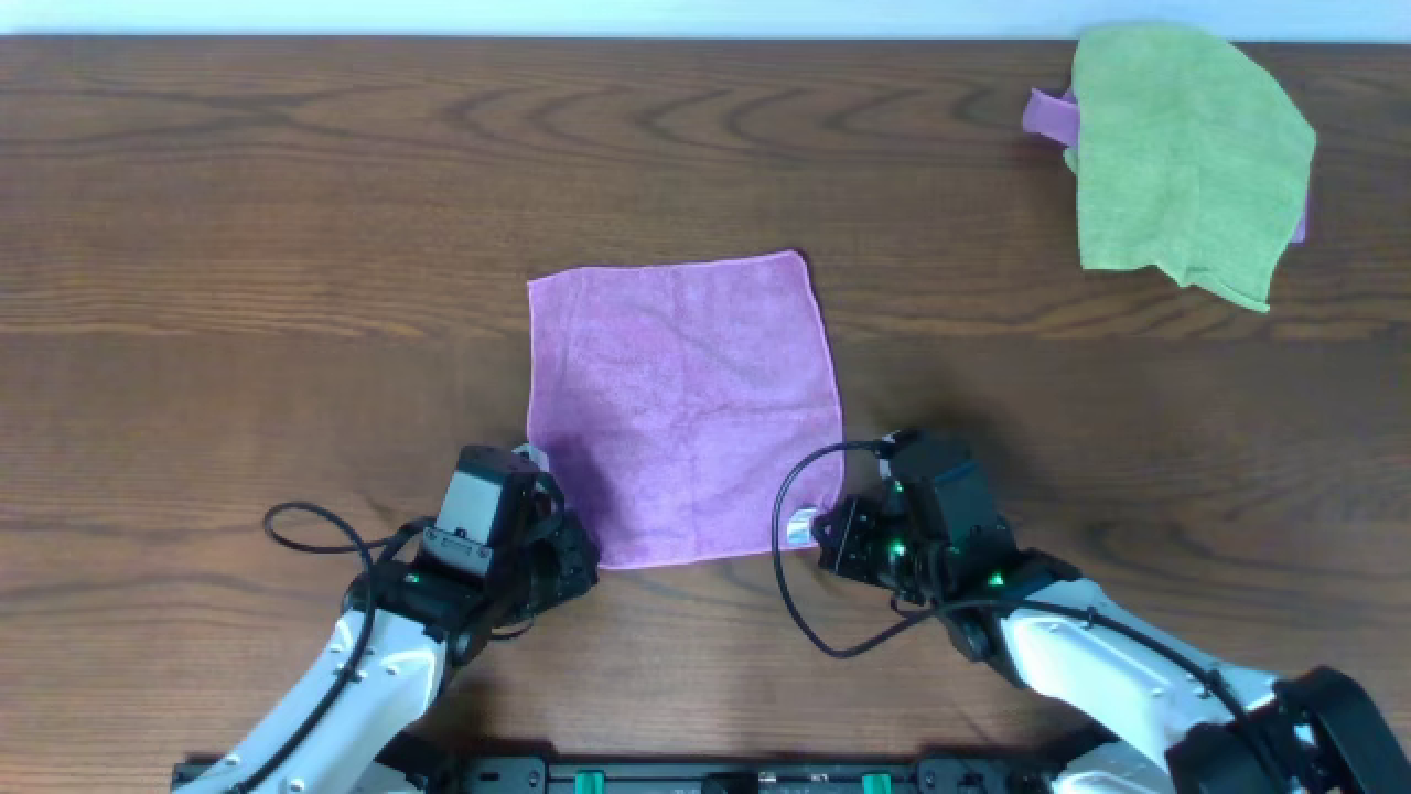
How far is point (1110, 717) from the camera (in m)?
0.56
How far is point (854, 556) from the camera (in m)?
0.80
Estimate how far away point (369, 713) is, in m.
0.54
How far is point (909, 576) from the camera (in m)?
0.76
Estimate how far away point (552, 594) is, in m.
0.78
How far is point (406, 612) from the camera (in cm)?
60.7
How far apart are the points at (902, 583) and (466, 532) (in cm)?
33.2
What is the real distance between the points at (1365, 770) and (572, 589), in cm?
51.7
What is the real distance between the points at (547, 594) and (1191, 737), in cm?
46.8
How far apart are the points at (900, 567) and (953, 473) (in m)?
0.12
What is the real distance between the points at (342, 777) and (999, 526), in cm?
44.4
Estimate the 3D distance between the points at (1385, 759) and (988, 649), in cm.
24.5
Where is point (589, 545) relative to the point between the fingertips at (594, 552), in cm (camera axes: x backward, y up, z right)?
1.6, 0.8, -0.2
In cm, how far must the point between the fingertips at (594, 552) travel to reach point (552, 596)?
10.3
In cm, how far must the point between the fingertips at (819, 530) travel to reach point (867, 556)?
10.4
